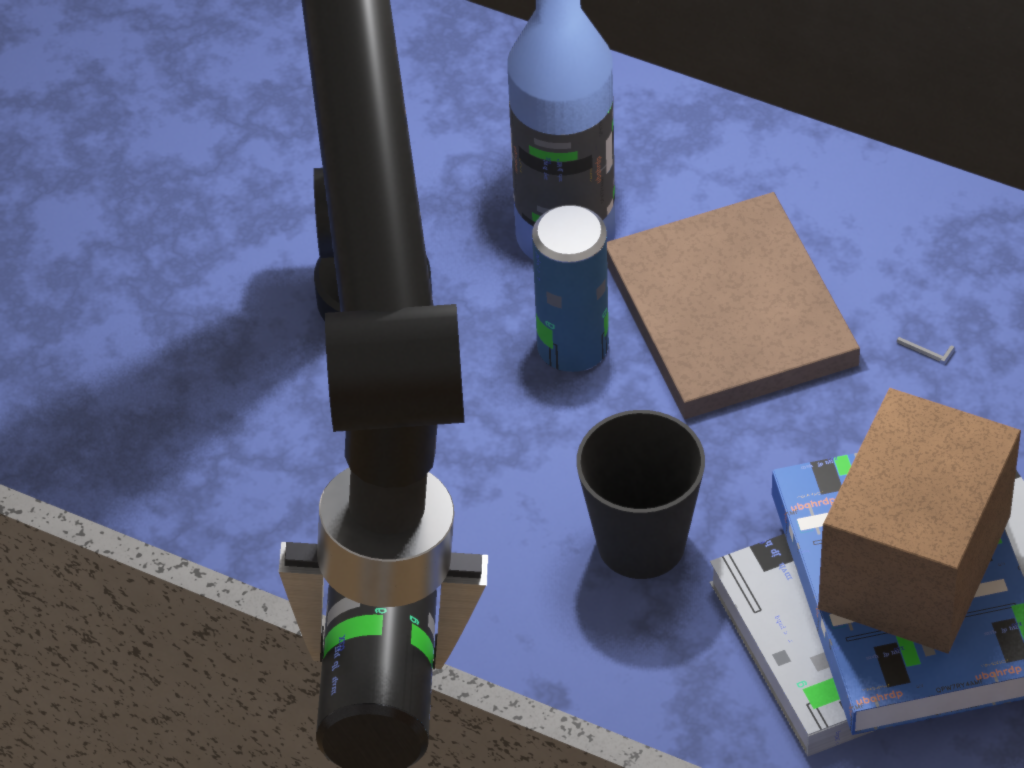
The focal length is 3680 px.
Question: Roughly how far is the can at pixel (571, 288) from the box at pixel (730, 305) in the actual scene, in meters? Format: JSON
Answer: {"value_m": 0.15}

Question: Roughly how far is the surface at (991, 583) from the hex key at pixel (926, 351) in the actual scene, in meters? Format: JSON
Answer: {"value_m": 0.25}

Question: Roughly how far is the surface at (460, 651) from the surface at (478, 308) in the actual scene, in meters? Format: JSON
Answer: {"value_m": 0.31}

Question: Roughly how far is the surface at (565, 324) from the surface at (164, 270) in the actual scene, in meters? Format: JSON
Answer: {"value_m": 0.33}

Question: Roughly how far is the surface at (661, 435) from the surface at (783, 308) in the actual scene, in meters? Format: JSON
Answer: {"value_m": 0.19}

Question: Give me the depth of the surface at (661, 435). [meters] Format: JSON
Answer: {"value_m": 2.57}

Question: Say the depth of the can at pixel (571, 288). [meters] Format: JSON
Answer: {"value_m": 2.63}

